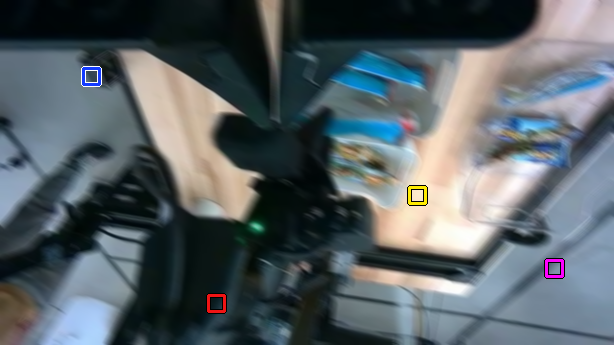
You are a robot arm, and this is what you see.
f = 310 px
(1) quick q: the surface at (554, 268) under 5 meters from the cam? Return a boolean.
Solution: true
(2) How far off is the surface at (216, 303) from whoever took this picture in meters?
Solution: 0.162
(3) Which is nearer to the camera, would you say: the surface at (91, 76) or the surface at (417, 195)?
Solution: surface at (91, 76)
